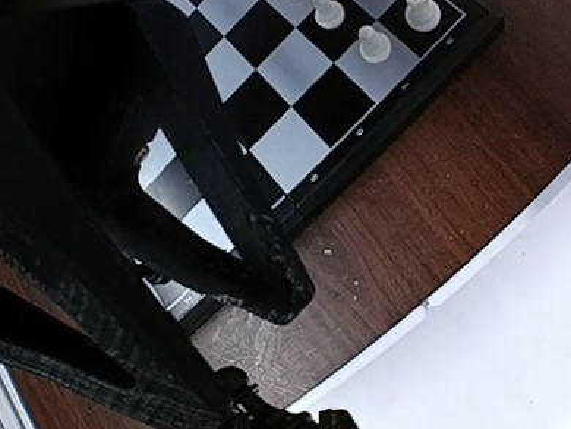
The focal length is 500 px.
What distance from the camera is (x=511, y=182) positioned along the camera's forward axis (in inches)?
8.74

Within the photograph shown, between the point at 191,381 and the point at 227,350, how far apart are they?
0.673 ft

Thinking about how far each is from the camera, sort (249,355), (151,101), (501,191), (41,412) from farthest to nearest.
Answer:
(41,412), (249,355), (501,191), (151,101)

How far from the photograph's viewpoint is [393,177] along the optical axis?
0.805ft

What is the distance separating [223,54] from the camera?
0.270 meters

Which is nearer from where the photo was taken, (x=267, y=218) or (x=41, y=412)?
(x=267, y=218)

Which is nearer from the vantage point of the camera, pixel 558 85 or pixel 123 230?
pixel 123 230

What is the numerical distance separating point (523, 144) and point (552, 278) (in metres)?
0.066

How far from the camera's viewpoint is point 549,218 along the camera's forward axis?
0.211m

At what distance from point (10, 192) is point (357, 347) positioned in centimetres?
21.0

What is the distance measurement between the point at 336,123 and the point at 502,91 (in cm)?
8.6

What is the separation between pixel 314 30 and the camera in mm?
249

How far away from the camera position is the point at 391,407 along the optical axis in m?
0.233

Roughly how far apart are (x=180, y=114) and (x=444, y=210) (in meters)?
0.166

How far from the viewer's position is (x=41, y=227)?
6.6 cm

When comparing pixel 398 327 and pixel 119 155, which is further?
pixel 398 327

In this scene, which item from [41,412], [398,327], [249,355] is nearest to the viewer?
[398,327]

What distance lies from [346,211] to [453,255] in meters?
0.059

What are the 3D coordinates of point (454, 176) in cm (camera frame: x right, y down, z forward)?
(8.3, -1.8, 23.3)

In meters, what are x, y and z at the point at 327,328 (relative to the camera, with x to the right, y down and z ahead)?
(0.022, 0.059, 0.253)

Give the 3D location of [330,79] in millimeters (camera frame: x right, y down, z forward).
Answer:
(23, -68, 244)

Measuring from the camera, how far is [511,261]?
0.217 meters

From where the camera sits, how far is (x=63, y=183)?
0.234 feet
